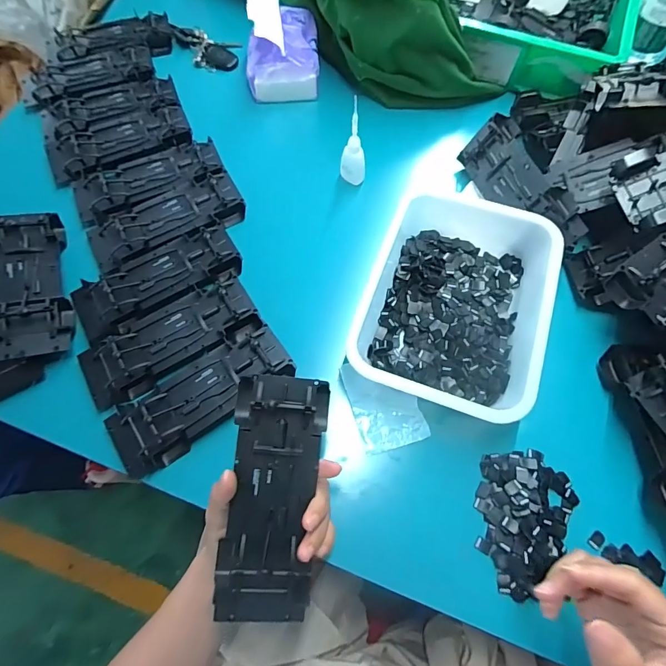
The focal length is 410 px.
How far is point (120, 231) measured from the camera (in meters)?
0.503

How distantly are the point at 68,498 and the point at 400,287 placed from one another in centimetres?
112.9

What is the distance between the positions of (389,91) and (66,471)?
1.021 meters

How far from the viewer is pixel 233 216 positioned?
53.5cm

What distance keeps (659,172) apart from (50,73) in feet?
2.717

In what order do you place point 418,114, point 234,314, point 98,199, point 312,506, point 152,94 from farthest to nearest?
1. point 418,114
2. point 152,94
3. point 98,199
4. point 234,314
5. point 312,506

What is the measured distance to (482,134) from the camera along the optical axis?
0.526 meters

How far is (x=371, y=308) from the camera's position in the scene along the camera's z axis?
18.41 inches

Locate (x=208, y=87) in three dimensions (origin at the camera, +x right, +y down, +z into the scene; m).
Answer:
(-0.193, -0.381, 0.636)

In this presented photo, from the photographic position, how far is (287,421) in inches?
13.24

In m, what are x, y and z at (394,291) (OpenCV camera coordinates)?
(0.072, -0.049, 0.482)

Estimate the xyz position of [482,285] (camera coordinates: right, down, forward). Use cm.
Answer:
(17.8, -5.7, 48.8)

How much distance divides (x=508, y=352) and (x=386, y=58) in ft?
1.415

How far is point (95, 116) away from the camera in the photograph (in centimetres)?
58.2

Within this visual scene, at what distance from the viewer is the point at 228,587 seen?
1.061 ft

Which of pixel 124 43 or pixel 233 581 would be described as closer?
pixel 233 581

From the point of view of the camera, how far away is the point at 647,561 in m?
0.375

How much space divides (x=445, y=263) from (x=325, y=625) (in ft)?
1.480

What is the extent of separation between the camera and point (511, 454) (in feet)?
1.362

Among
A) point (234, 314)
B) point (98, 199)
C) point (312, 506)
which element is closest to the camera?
point (312, 506)

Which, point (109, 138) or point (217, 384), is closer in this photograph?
point (217, 384)

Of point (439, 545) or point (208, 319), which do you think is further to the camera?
point (208, 319)

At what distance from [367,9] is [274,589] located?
0.653 m
